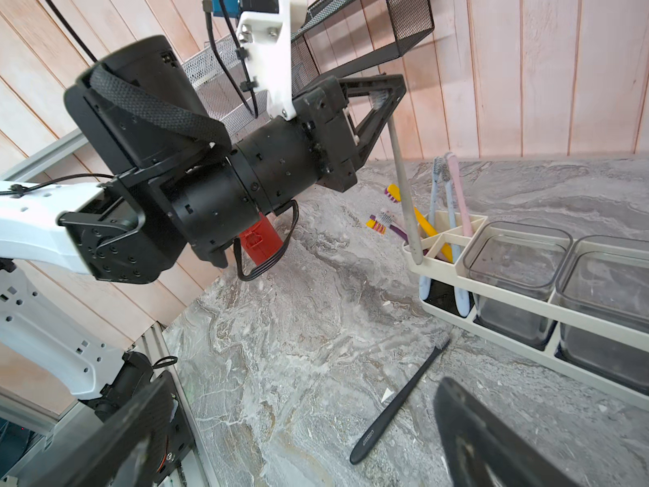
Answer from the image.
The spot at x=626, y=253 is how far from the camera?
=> About 0.26m from the camera.
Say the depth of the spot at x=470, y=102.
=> About 0.60m from the camera.
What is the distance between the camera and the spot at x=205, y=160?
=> Maybe 0.18m.
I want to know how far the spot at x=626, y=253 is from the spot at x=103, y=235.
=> Just about 0.43m.
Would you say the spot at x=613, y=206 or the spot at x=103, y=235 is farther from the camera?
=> The spot at x=613, y=206.
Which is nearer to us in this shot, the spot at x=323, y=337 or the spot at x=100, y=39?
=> The spot at x=323, y=337 is closest.
